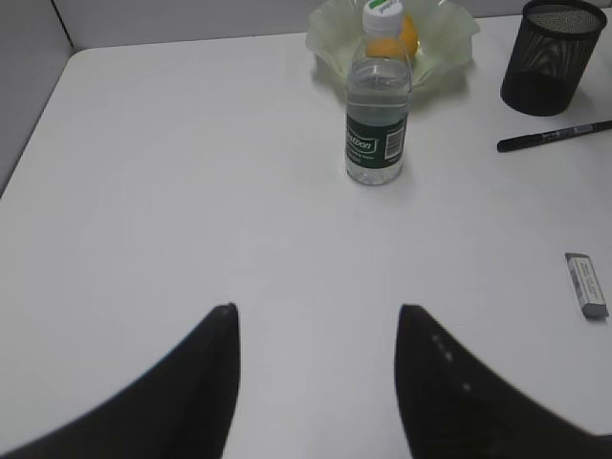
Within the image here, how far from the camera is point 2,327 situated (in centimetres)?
38.6

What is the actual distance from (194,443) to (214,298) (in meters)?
0.32

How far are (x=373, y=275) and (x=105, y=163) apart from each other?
0.31m

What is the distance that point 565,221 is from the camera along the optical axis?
0.43 m

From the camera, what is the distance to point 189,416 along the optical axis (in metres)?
0.08

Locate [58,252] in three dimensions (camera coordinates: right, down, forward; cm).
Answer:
(-22.6, 3.6, 43.4)

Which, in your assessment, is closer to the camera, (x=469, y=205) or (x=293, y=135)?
(x=469, y=205)

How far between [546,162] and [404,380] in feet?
1.47

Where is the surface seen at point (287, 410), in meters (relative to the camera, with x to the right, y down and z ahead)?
(-0.013, 0.139, 0.333)

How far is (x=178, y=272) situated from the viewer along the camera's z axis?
0.41 meters

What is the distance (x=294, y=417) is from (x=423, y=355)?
0.864ft

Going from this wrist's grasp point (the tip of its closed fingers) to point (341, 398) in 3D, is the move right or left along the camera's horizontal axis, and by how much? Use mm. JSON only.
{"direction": "right", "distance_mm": 23}

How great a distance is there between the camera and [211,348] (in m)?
0.09

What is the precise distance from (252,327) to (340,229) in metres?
0.12

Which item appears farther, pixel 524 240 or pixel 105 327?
pixel 524 240

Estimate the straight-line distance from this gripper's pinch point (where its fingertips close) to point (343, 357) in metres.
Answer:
0.25

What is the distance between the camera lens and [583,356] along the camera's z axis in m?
0.35

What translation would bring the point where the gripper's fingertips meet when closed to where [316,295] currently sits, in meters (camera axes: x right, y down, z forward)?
(0.006, 0.033, 0.274)

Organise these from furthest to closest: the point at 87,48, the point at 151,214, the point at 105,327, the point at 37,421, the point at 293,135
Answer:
the point at 87,48 → the point at 293,135 → the point at 151,214 → the point at 105,327 → the point at 37,421

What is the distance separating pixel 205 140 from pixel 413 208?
244 millimetres

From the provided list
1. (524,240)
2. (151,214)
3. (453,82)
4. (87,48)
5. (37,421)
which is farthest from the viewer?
(87,48)

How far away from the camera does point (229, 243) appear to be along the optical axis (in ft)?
1.42

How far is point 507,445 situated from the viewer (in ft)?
0.21

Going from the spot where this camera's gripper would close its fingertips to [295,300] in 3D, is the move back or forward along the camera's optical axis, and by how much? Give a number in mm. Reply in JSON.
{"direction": "forward", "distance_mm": 271}

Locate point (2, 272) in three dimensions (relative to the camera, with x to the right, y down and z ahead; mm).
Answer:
(-270, 52, 423)

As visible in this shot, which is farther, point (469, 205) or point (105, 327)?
point (469, 205)

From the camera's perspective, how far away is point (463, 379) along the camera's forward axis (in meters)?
0.08
